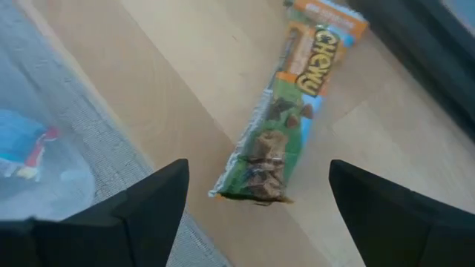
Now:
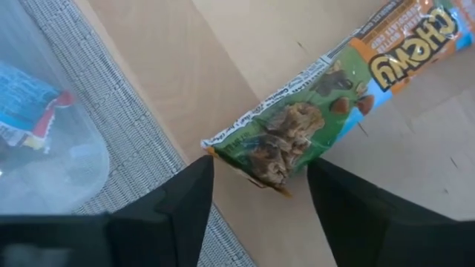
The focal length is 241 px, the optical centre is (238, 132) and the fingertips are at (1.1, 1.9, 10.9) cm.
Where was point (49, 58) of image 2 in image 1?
[37, 100]
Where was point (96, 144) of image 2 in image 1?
[82, 169]
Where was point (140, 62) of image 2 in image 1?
[116, 98]
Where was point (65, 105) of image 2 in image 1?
[53, 138]
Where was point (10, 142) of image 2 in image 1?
[5, 173]
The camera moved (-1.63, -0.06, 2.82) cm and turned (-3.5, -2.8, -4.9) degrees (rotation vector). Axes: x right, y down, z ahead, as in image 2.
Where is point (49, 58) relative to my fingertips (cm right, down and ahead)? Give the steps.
In image 1: (37, 100)
Lens distortion: small
With the camera's turn undone = (37, 100) rotated by (3.5, 2.8, 4.9) degrees = (58, 70)
Disparity in y = 70 − 58 = 12 px
Pixels from centre = 70 − 132 = -62 px
Depth = (focal length × move down − pixels from centre × move ahead) / disparity = (241 × (-0.06) − (-62) × 2.82) / 12 = (-14.46 − (-174.84)) / 12 = 160.38 / 12 = 13.4 cm
Right of the camera ≈ -10.7 cm
Down from the camera ≈ -4.1 cm
Offset = (right, down, depth) − fingertips = (-10.7, -4.1, 13.4) − (1.1, 1.9, 10.9) = (-11.8, -6.0, 2.5) cm
Between the fingers? no
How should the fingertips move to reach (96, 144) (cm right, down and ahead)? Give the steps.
In image 1: (82, 169)
Lens distortion: small
With the camera's turn undone = (82, 169) rotated by (3.5, 2.8, 4.9) degrees = (97, 141)
Disparity in y = 141 − 144 = -3 px, too small to triangulate
Depth by eye ≈ 13.4 cm
Right of the camera = (x − centre x) × depth / focal length = (96 − 238) × 13.4 / 241 = -7.9 cm
Down from the camera = (y − centre y) × depth / focal length = (144 − 132) × 13.4 / 241 = 0.7 cm
Offset = (right, down, depth) − fingertips = (-7.9, 0.7, 13.4) − (1.1, 1.9, 10.9) = (-9.0, -1.2, 2.5) cm
Between the fingers? no
